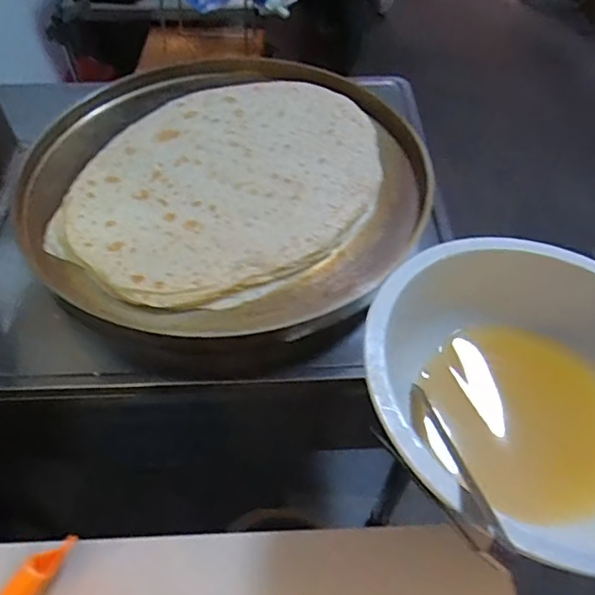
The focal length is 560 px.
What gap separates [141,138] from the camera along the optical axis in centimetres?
84.6

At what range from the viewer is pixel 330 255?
0.730 m

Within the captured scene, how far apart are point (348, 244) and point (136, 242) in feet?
0.913

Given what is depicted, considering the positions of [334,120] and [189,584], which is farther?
[334,120]

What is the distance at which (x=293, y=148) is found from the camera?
2.756 feet

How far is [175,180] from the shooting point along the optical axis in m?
0.791

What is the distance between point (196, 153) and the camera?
83.1 centimetres

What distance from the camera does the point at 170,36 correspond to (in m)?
1.500

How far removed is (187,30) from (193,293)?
1.072 metres

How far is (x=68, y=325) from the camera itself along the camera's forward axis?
71.8 centimetres

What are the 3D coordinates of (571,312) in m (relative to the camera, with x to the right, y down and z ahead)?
(0.236, 0.013, 0.478)

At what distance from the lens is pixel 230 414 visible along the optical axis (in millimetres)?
721

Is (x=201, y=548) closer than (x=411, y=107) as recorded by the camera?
Yes

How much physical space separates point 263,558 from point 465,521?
21.0cm

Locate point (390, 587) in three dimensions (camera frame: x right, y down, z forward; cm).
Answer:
(7.4, 23.3, 44.8)

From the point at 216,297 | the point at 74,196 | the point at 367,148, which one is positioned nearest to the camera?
the point at 216,297

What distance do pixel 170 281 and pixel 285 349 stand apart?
6.42 inches

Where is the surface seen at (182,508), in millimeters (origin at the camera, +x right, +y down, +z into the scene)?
(-202, 369, 980)

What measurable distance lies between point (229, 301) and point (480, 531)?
0.438 meters

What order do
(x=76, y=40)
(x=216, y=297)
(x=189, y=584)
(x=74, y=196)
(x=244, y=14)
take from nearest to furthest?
(x=189, y=584) → (x=216, y=297) → (x=74, y=196) → (x=244, y=14) → (x=76, y=40)

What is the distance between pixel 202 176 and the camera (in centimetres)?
79.9

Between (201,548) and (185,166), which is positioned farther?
(185,166)

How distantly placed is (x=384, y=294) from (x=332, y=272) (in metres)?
0.308
